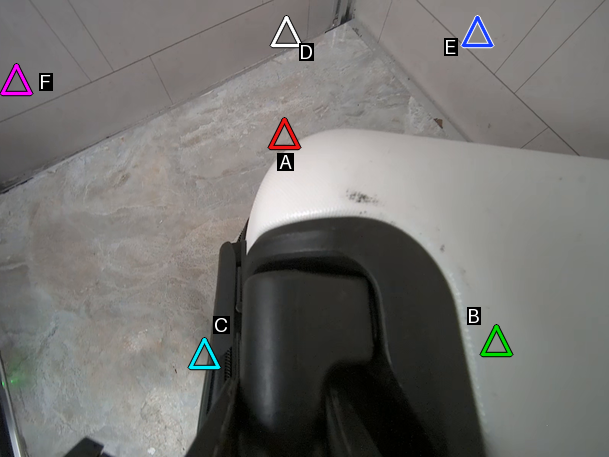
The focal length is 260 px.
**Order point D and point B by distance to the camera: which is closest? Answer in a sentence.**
For point D versus point B, closer to the camera is point B.

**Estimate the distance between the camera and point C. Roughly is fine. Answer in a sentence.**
From the lens, point C is about 31 centimetres away.

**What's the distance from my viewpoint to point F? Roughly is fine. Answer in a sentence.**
From where the picture was taken, point F is about 33 centimetres away.

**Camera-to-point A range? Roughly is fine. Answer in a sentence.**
The image puts point A at a depth of 44 centimetres.

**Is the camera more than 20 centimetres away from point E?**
Yes

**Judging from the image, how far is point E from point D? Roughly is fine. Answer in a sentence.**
As the crow flies, point E to point D is 31 centimetres.

